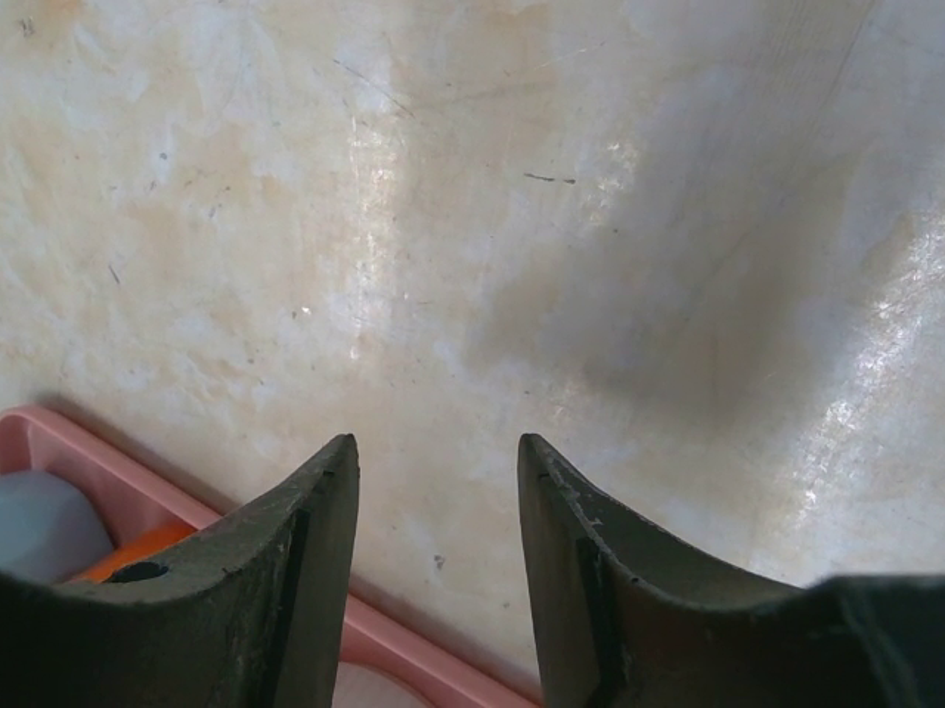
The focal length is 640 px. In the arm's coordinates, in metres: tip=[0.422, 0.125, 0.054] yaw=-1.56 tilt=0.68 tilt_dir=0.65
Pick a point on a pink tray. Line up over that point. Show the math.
Pink tray: pixel (43, 441)
Going straight down, the gripper lands at: (496, 393)
Offset right in the picture ≈ -0.223 m
Offset up in the picture ≈ -0.066 m
Picture right, in the arm's axes = (cos(yaw), sin(yaw)) = (cos(-1.56), sin(-1.56)) = (0.011, -1.000)
Picture up, in the arm's axes = (-sin(yaw), cos(yaw)) = (1.000, 0.011)
Move = offset right * picture right + offset up * picture up = -0.223 * (0.011, -1.000) + (-0.066) * (1.000, 0.011) = (-0.068, 0.222) m
Goal = tip + move = (0.422, 0.125) + (-0.068, 0.222) = (0.354, 0.347) m
Distance to move = sqrt((-0.068)^2 + 0.222^2) = 0.232 m
Lined up before moving (within 0.02 m)? 0.232 >= 0.02, so no
